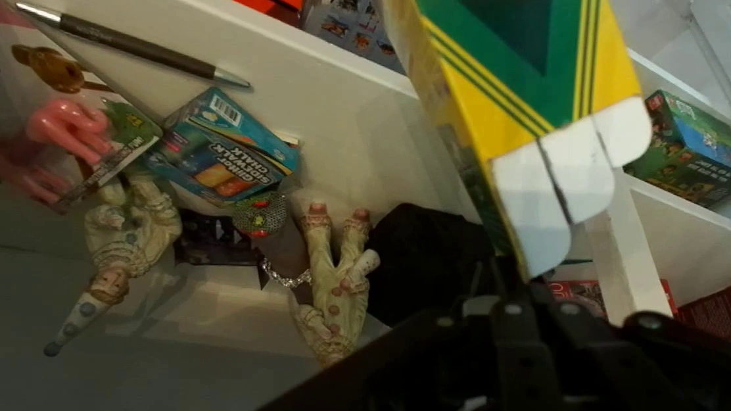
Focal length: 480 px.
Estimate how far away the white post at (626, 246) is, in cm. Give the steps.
True span ≈ 5.0 cm
Endpoints: (591, 258), (647, 240)
Apparent span = sqrt((647 - 591)^2 + (258 - 240)^2) = 59 px
Distance = focal length * true span / apparent span = 480 * 5.0 / 59 = 40.7 cm
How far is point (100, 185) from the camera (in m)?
0.399
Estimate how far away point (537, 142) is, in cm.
13.3
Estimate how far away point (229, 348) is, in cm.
60.5
